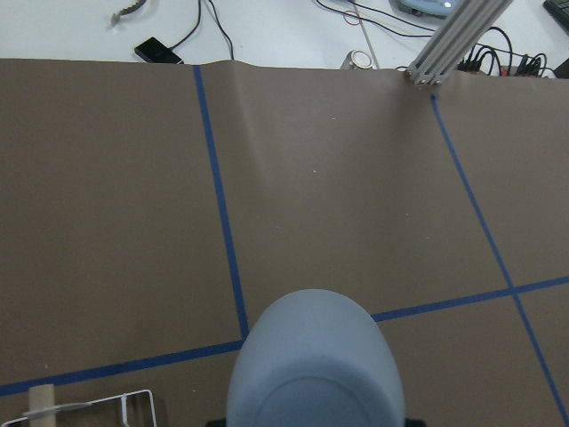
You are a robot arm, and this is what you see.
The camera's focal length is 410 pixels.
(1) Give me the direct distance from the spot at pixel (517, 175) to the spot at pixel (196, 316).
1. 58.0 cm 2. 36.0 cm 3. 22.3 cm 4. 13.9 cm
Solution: 1
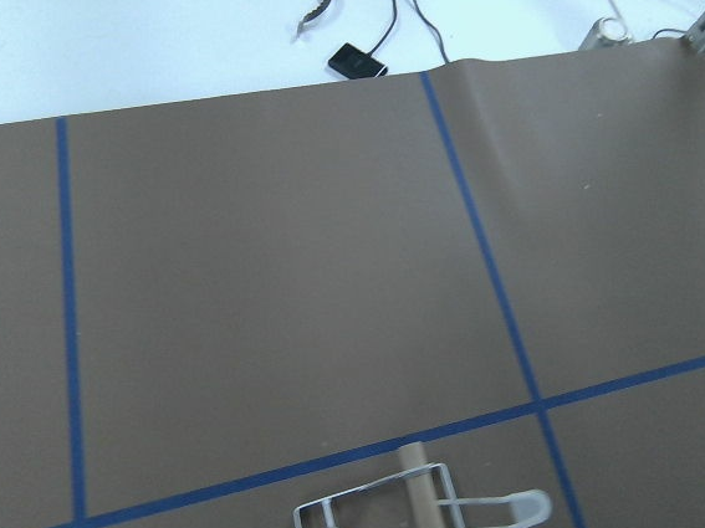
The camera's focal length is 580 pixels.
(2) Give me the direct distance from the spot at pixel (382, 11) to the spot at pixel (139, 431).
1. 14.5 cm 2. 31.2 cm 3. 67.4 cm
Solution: 3
